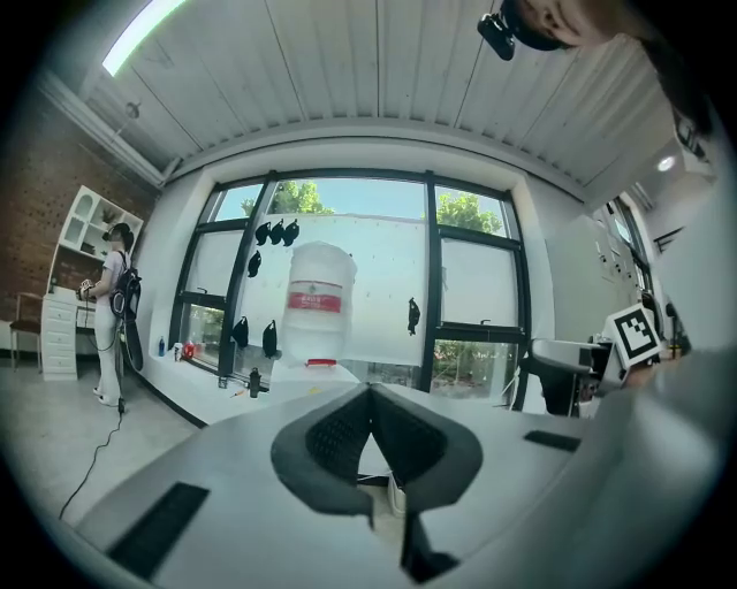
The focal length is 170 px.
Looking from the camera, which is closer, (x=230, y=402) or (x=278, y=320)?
(x=230, y=402)

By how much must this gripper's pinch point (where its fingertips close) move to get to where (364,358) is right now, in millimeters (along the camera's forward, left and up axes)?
(1117, 12, -405)

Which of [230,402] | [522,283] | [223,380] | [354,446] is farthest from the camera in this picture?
[522,283]

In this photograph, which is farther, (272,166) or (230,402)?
(272,166)

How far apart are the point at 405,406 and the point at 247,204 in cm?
238.6

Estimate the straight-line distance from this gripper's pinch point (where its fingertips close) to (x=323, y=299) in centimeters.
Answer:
48.9

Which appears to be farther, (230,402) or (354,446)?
(230,402)

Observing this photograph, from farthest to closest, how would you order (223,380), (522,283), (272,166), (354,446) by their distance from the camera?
1. (272,166)
2. (522,283)
3. (223,380)
4. (354,446)

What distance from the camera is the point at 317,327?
0.559 m

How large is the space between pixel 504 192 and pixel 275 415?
90.42 inches

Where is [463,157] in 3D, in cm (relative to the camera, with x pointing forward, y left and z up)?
(116.8, -86.7, 122.5)

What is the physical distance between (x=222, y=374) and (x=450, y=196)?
267.5 centimetres

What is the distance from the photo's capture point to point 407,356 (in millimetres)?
1201

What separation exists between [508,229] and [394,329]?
1.502m

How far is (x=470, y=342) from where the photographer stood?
122.2 cm

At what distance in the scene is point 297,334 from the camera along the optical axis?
0.551 meters

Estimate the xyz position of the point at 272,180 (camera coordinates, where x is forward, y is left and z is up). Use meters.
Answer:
(1.605, 1.038, 1.303)

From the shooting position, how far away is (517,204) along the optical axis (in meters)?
1.283

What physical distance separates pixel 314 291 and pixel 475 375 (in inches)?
53.95

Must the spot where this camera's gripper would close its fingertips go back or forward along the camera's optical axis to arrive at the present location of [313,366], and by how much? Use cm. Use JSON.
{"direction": "forward", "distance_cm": 45.3}

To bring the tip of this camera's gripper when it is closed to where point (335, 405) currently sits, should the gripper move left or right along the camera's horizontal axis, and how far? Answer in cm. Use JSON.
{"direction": "left", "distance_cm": 2.3}

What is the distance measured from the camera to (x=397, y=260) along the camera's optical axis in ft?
4.403

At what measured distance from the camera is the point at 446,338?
1.174m

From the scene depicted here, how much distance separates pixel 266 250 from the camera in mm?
1456

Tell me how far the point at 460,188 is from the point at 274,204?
189.5 centimetres

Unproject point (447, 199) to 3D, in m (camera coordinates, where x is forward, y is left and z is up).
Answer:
(1.439, -0.783, 0.917)

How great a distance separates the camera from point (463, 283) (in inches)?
49.11
